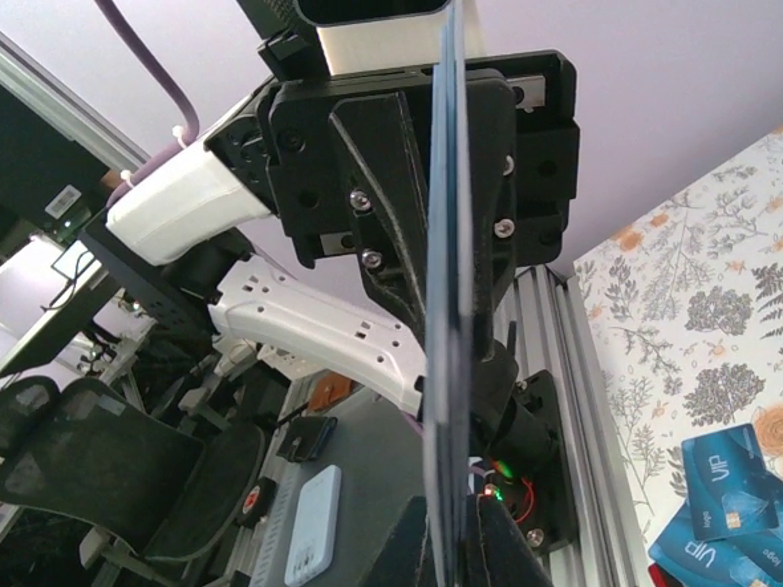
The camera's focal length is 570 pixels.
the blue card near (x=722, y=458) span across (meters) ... 0.055
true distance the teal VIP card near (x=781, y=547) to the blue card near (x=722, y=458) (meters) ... 0.077
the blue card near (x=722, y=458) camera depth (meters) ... 0.416
